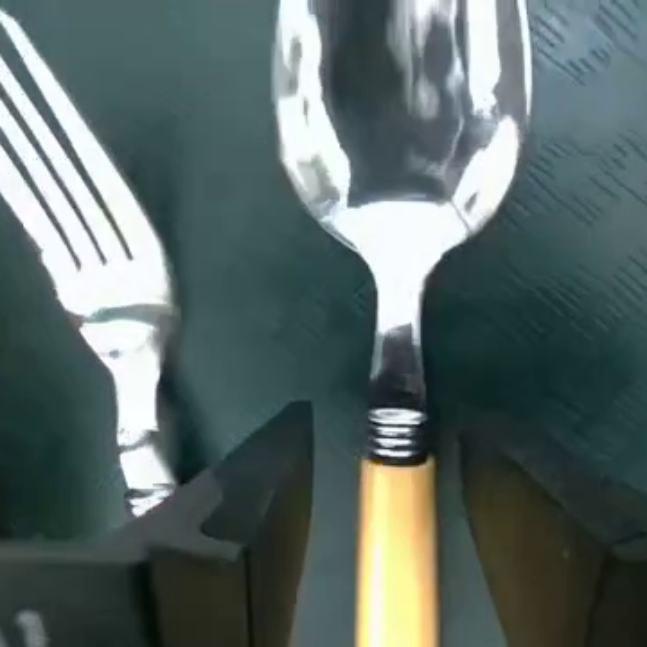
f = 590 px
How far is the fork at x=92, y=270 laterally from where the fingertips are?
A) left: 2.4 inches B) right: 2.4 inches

A

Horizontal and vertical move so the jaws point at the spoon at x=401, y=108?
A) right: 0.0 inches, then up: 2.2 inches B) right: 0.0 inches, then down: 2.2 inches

A

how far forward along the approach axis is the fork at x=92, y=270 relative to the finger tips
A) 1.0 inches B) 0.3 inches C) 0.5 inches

A

